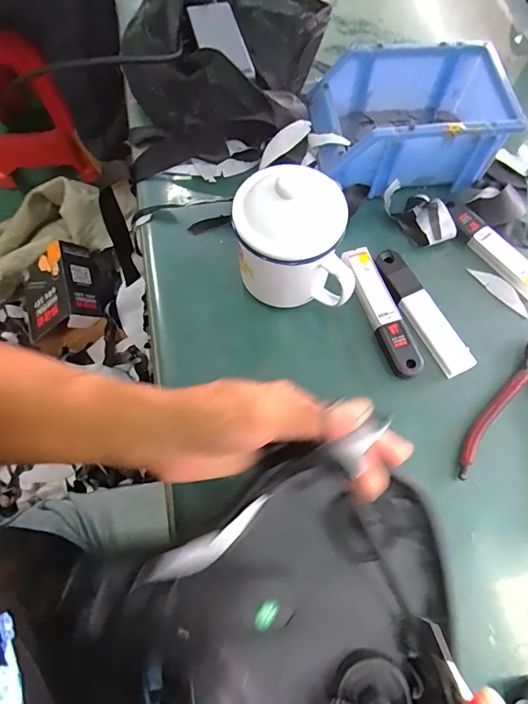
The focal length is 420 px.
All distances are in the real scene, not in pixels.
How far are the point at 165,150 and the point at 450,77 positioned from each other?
31.1 cm

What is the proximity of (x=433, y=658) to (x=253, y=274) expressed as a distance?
0.921ft

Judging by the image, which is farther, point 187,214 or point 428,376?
point 187,214

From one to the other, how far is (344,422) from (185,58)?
0.42 meters

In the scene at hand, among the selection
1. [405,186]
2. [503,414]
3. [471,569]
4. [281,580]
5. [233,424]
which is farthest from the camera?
[405,186]

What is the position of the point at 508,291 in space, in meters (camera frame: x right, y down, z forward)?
(0.229, -0.056, 0.386)

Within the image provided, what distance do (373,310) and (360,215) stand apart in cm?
11.7

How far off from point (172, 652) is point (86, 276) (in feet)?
2.04

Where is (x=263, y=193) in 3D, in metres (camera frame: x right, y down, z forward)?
(0.000, -0.113, 0.301)

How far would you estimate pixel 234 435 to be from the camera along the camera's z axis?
0.22 metres

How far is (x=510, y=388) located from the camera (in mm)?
344

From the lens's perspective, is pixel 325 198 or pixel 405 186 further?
pixel 405 186

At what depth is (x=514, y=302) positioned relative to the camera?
383 mm

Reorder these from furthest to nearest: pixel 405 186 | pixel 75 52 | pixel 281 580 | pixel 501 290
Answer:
1. pixel 75 52
2. pixel 405 186
3. pixel 501 290
4. pixel 281 580

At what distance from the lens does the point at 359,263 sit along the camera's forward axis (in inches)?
15.08

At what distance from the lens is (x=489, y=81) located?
1.360ft

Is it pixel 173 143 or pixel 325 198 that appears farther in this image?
pixel 173 143

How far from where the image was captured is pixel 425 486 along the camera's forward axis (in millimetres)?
321

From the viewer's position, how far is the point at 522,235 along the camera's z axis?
1.359 feet

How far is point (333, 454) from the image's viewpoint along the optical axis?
0.723ft

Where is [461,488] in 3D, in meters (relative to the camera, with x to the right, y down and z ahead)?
(0.152, 0.105, 0.320)

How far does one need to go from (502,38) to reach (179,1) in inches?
19.63

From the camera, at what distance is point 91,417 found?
0.23 m
